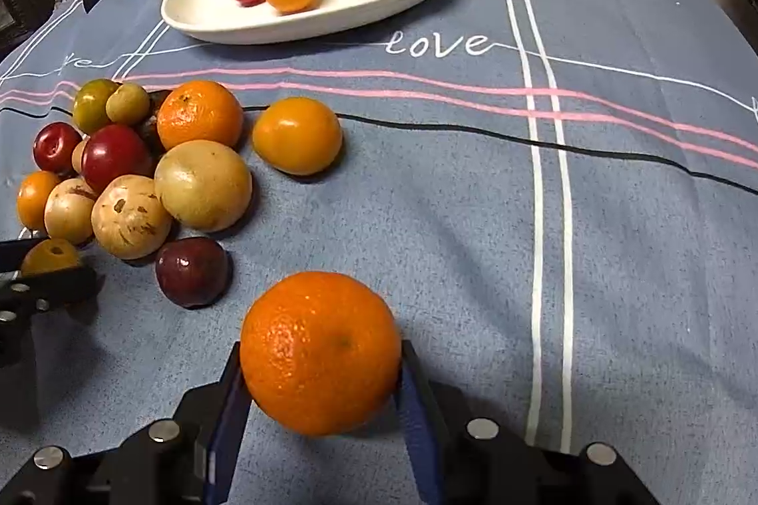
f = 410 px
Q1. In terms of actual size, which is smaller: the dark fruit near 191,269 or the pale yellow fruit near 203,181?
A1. dark fruit

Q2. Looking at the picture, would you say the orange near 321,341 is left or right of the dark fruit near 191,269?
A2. right

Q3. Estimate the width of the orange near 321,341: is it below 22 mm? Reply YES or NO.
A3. NO

